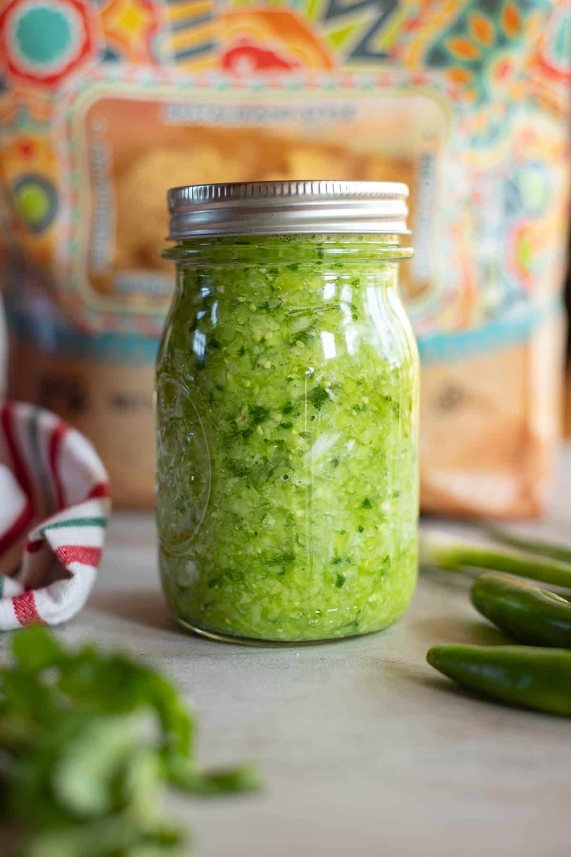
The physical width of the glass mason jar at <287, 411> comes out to 76 mm.
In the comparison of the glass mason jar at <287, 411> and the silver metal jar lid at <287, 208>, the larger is the glass mason jar.
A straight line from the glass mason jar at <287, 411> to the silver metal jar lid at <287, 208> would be 58 mm long.
